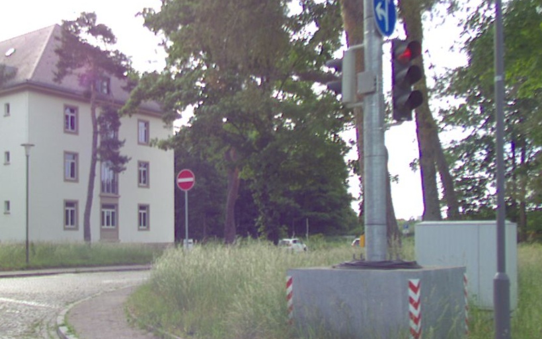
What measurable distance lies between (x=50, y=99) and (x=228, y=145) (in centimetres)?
2707

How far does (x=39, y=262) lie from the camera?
94.0 feet

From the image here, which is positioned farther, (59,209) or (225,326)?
(59,209)

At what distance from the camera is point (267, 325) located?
7.25 meters

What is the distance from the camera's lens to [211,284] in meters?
10.3

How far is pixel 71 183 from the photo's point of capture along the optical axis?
4718 cm

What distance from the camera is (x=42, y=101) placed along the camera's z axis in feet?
149

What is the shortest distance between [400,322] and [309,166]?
18.0 metres

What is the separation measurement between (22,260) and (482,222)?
2340cm

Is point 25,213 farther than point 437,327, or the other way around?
point 25,213

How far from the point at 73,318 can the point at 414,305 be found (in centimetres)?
723

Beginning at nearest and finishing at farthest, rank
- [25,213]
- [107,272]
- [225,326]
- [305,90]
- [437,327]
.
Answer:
[437,327], [225,326], [305,90], [107,272], [25,213]

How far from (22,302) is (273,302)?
9.93 m

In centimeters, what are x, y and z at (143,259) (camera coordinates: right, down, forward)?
(-681, 467, 3477)

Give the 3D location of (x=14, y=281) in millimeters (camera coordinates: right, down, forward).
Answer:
(-9189, 3903, 22460)

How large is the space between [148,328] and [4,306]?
5.91 meters

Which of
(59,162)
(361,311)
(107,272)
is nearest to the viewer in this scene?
(361,311)

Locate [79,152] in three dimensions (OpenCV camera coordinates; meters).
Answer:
(-14.29, -1.34, 48.23)

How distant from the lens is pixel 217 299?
32.6 feet

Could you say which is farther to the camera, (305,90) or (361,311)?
(305,90)

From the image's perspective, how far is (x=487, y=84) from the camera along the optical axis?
1229 cm

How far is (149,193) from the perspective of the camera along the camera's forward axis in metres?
55.1

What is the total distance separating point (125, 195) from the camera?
52.3 m
